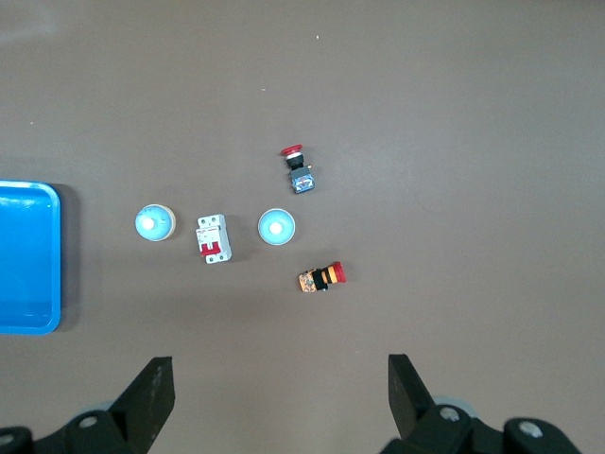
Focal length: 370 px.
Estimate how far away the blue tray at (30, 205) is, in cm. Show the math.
True size ≈ 26.1 cm
Edges: (30, 182), (30, 334)
Size in the image = 334 - 182 = 152 px
Distance from the camera = focal length × true size / size in the image = 370 × 26.1 / 152 = 63.5 cm
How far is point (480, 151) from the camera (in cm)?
63.9
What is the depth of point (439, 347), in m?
0.67
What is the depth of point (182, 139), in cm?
63.3
